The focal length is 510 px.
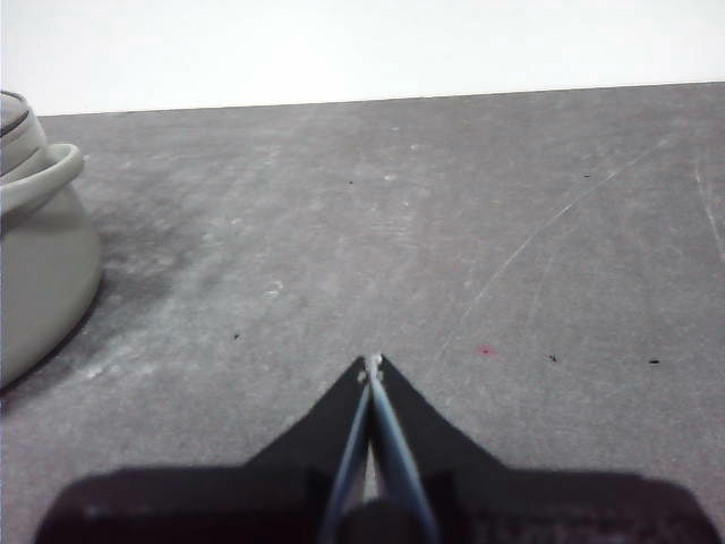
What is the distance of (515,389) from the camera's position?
0.896 feet

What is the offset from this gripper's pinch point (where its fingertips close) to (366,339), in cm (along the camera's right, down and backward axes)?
(-0.3, 1.7, -18.3)

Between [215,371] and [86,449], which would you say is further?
[215,371]

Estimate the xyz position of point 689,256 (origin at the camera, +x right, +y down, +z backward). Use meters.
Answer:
(0.220, -0.010, -0.355)

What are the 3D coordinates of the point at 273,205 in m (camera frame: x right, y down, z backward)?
(-0.094, -0.062, -0.490)

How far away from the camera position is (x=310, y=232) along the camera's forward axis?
17.21 inches

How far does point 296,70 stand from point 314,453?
0.750m

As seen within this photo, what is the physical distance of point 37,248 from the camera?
29.2cm

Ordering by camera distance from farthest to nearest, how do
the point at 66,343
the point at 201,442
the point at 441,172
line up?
the point at 441,172, the point at 66,343, the point at 201,442

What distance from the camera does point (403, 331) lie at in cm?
32.0

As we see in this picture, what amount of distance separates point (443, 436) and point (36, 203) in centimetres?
29.0

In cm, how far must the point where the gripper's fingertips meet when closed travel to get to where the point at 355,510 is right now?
5.3

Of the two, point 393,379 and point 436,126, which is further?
point 436,126

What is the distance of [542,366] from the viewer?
284mm

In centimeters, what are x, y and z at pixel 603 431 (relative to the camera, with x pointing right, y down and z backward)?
(11.1, 7.7, -24.6)

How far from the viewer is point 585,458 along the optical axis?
236 mm

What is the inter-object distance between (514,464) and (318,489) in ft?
0.642

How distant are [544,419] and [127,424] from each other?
22.0cm

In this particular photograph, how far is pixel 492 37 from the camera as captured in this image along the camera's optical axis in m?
0.682

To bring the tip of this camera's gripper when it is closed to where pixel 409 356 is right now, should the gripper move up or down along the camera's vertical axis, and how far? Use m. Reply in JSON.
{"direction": "down", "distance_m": 0.025}

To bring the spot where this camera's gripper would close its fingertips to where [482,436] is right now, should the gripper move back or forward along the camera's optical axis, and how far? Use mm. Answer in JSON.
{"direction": "forward", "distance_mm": 117}

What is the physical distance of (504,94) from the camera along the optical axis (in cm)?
71.3

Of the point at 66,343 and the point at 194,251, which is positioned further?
the point at 194,251

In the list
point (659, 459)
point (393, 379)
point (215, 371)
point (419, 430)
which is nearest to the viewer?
point (419, 430)

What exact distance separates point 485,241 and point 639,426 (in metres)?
0.183

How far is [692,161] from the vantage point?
1.573 ft

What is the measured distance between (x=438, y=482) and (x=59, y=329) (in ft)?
1.049
